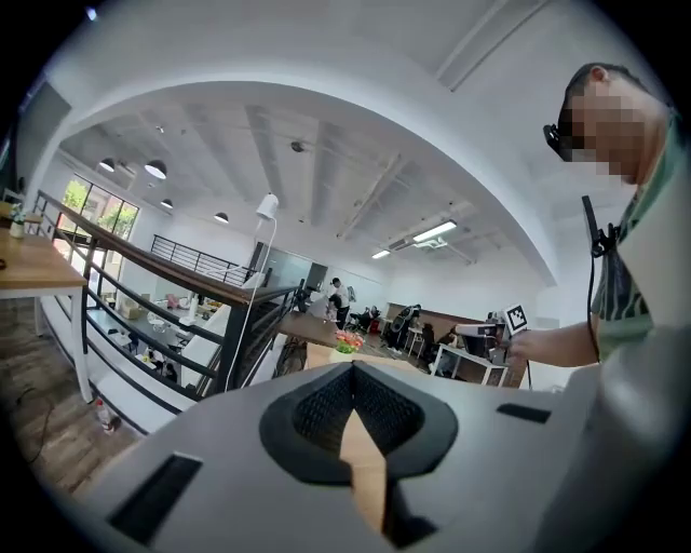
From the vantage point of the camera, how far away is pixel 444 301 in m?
3.975

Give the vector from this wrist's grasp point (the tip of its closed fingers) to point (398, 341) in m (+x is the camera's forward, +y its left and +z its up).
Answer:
(4.683, -1.549, -1.875)

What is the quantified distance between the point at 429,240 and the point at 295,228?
16.251ft

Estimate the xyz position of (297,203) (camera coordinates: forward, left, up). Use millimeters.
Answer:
(5348, 1821, 2713)

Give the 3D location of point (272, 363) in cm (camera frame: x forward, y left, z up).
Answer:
(186.7, 98.3, -107.9)

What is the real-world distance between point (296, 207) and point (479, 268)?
6.144 metres

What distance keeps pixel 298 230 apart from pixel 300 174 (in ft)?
8.809

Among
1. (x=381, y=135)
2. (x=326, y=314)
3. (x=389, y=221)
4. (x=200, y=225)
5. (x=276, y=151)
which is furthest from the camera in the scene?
(x=200, y=225)

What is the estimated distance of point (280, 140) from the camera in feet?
8.823

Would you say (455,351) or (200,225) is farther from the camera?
(200,225)

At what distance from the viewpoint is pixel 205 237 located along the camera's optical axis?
5.173m

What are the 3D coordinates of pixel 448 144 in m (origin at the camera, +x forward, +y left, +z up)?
(0.816, -0.677, 0.924)

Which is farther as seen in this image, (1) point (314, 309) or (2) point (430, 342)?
(2) point (430, 342)

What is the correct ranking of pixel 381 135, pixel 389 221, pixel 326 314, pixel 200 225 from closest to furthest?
pixel 381 135, pixel 326 314, pixel 389 221, pixel 200 225

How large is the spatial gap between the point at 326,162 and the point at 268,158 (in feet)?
5.510

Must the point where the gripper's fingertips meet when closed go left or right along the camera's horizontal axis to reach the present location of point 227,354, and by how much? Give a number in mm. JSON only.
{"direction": "left", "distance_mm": 515}

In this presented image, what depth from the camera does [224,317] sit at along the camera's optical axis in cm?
311.5

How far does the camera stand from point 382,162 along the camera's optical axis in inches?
98.73

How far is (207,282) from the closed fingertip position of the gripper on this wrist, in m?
0.739

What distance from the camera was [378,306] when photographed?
6.295 metres

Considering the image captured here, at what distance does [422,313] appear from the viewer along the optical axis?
15.554 feet

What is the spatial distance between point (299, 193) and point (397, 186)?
321.3 cm

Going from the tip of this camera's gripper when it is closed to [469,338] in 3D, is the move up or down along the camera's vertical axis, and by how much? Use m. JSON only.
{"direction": "down", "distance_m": 0.101}

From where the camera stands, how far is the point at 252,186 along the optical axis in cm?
466.8

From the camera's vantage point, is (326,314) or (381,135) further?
(326,314)

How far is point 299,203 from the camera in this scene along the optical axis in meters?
5.348

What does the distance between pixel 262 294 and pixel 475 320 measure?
3.950 meters
